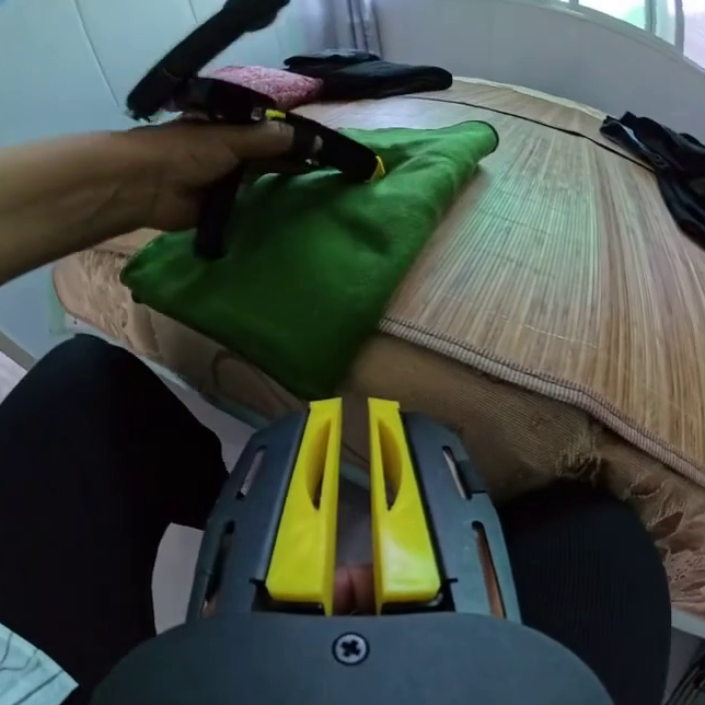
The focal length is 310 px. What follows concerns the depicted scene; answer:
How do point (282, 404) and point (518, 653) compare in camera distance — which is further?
point (282, 404)

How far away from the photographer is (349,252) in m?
0.233

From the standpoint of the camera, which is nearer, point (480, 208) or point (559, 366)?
point (559, 366)

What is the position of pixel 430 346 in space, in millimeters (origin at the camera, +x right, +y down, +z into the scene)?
(51, -5, 200)

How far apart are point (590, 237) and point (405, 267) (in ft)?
0.760

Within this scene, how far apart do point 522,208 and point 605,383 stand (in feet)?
0.780

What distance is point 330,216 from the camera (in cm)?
25.3

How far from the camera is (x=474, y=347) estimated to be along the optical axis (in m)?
0.194

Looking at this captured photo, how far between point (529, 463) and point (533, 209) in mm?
288

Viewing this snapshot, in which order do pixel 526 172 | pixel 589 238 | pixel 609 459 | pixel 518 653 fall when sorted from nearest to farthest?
pixel 518 653
pixel 609 459
pixel 589 238
pixel 526 172

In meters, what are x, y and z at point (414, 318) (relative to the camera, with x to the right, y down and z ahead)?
(0.043, -0.025, 0.216)

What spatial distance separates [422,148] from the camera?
1.071 feet

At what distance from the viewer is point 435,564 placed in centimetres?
5.6

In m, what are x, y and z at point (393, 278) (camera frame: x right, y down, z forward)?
(0.030, -0.056, 0.227)

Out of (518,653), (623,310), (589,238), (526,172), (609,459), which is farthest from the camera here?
(526,172)

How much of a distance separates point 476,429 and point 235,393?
278 mm

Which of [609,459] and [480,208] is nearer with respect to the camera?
[609,459]

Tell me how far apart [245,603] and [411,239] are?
25.2 cm

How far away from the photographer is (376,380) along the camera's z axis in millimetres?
221

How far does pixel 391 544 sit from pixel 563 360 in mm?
180

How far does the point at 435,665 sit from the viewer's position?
32 mm

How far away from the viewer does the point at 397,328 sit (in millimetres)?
213

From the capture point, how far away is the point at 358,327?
0.716 feet
